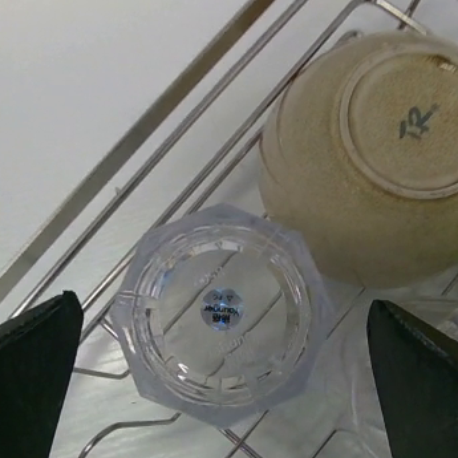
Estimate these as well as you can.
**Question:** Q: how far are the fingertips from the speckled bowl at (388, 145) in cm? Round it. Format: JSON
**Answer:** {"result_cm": 9}

